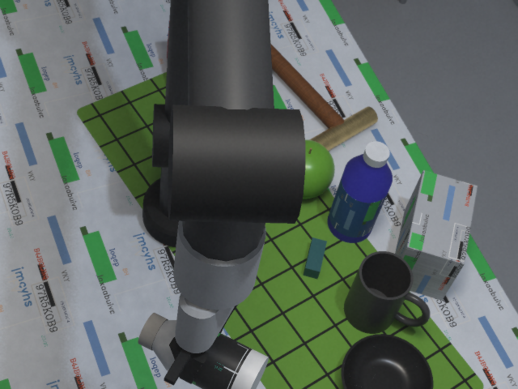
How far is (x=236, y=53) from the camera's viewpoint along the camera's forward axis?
2.016 ft

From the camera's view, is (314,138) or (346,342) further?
(314,138)

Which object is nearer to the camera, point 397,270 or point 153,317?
point 153,317

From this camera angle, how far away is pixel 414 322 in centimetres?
117.4

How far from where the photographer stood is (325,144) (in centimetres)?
132.5

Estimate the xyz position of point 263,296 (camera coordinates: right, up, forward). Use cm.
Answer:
(0.6, -12.9, 120.8)

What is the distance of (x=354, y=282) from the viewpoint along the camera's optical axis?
3.815 feet

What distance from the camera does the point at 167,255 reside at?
122.4 centimetres

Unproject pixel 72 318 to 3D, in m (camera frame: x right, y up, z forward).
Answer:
(-0.227, -0.151, 1.159)

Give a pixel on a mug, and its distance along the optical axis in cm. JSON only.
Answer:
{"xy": [385, 283], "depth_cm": 120.8}

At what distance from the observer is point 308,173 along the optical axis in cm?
124.1

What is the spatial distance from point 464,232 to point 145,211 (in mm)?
402

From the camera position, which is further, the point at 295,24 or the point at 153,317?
the point at 295,24

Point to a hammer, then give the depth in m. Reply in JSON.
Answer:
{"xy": [322, 107], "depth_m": 1.359}

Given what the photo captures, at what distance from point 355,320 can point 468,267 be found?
189mm

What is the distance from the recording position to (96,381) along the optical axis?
1120mm

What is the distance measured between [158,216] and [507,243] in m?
1.238

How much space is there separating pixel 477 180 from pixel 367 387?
1259 millimetres

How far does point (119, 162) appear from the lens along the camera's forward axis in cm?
129.3
